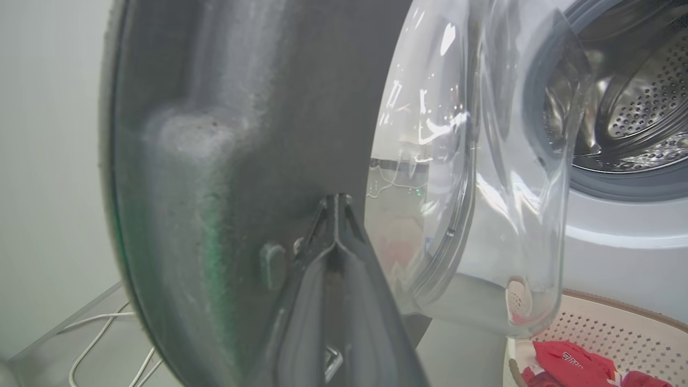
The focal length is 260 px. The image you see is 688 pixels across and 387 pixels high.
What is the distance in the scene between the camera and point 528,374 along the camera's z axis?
0.459 meters

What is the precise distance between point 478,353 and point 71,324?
45.88 inches

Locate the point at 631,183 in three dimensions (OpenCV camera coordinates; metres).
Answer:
(0.478, -0.004, 0.414)

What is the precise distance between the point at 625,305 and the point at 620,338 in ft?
0.235

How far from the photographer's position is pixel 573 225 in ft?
1.556

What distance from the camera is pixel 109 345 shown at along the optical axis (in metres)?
0.712

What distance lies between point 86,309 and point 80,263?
0.565 ft

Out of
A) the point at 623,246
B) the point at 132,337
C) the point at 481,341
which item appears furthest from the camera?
the point at 132,337

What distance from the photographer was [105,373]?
639mm

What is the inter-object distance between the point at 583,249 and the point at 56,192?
1.272 meters

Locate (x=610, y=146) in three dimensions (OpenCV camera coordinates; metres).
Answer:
(0.451, -0.067, 0.425)

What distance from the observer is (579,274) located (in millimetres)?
495

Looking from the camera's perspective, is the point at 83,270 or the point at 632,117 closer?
the point at 632,117

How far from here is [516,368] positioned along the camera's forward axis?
1.210 ft

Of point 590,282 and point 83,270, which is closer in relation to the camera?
point 590,282

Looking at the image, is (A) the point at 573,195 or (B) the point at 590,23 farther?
(A) the point at 573,195

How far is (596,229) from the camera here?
45.7cm

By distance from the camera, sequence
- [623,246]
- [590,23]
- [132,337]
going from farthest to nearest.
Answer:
[132,337]
[623,246]
[590,23]

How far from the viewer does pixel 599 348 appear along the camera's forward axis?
477 millimetres

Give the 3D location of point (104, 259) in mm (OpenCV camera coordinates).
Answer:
(-810, 249, 869)

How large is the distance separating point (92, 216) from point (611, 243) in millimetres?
1312

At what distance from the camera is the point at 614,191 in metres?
0.422

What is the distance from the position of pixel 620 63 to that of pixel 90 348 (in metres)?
1.345
